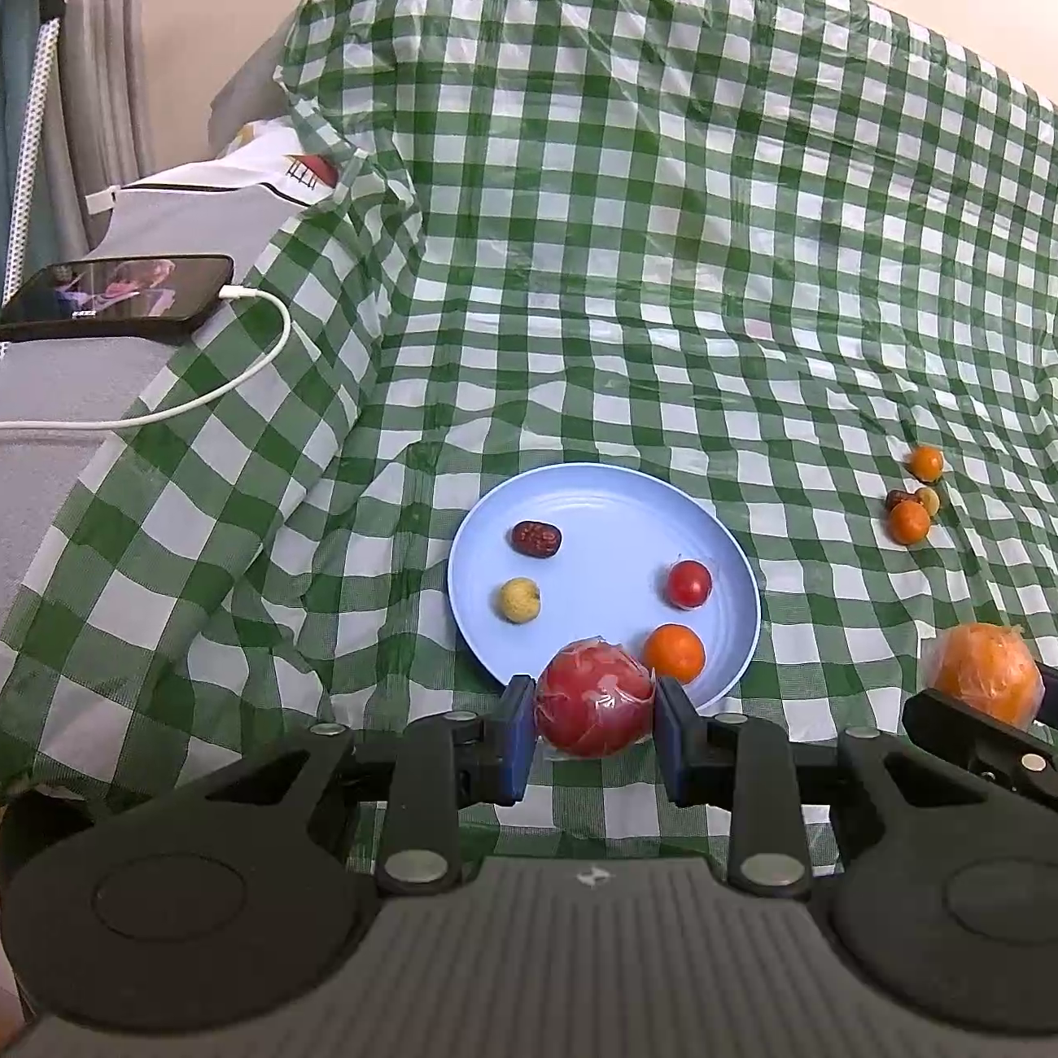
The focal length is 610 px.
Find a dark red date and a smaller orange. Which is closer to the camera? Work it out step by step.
Dark red date: at (532, 538), depth ≈ 38.7 cm
Smaller orange: at (672, 652), depth ≈ 34.6 cm
Comparison: 34.6 < 38.7
Closer to the camera: smaller orange
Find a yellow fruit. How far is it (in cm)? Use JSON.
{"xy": [518, 596], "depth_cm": 35.1}
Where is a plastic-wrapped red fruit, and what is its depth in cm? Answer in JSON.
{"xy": [591, 696], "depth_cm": 13.5}
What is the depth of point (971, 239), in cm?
62.3
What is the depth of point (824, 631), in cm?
40.3
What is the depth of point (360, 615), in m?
0.34
